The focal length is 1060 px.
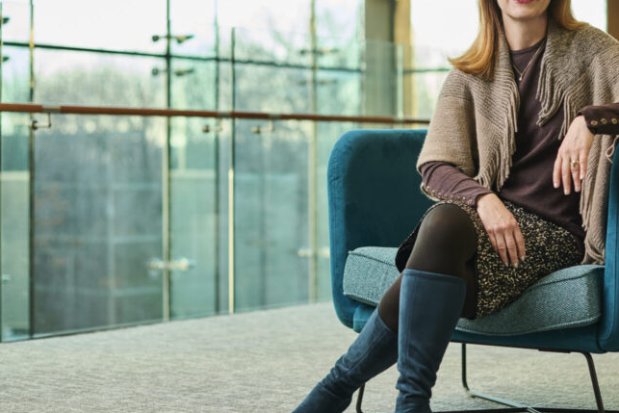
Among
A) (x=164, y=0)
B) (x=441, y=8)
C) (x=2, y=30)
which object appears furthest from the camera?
(x=441, y=8)

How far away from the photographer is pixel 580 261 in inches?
90.2

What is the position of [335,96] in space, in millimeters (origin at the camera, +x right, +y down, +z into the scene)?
(138, -582, 5584)

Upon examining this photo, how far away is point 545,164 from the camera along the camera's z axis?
7.60 ft

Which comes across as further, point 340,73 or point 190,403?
point 340,73

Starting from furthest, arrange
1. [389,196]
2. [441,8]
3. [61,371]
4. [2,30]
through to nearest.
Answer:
[441,8], [2,30], [61,371], [389,196]

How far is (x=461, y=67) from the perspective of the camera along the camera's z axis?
7.86ft

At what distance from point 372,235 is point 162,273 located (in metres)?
2.99

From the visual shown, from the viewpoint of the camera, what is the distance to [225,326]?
14.5 ft

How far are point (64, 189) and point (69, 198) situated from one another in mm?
148

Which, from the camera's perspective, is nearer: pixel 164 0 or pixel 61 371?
pixel 61 371

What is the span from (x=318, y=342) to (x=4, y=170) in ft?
4.71

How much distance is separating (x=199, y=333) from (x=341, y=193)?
5.99 ft

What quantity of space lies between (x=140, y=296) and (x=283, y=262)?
90 cm

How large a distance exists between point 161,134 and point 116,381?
109 inches

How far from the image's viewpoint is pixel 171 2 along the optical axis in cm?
865

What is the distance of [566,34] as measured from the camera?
7.78ft

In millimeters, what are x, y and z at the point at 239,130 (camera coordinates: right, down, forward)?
(-343, -373, 5188)

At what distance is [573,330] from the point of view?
7.23 feet

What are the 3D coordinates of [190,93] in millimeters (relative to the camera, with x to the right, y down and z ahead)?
(-558, -528, 4975)

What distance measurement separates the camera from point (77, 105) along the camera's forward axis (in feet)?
14.1

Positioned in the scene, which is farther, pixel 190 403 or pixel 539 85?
pixel 190 403

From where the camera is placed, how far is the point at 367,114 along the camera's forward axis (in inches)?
227
